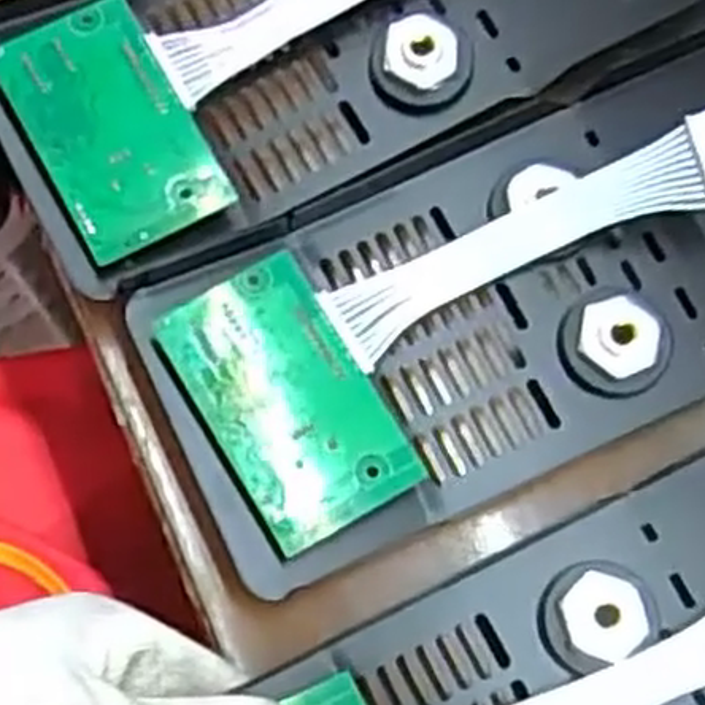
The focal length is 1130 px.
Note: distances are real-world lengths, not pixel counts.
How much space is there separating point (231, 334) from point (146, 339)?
0.077ft

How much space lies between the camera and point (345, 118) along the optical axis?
0.347 meters

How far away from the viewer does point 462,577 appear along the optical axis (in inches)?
11.97

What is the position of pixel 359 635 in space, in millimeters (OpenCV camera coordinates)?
(2, 76, 298)

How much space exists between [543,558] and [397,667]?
0.049 meters

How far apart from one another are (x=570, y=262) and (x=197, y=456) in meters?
0.122

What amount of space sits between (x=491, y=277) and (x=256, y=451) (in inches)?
3.39

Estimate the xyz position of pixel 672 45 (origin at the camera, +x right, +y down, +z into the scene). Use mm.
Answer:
(94, -91, 346)

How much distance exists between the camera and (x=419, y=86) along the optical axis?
340 mm

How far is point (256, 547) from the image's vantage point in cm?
29.8

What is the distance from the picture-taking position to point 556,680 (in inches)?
11.63

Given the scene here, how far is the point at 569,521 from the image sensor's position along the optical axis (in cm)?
30.8

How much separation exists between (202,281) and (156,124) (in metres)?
0.050

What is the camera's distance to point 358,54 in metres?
0.345

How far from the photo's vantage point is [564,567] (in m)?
0.305

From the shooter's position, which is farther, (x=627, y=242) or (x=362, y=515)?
(x=627, y=242)

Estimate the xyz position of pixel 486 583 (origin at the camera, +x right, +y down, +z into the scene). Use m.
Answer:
(0.036, 0.062, 0.304)

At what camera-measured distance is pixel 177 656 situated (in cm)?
28.5

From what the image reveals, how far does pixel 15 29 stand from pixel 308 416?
0.479 ft

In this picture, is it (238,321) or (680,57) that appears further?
(680,57)
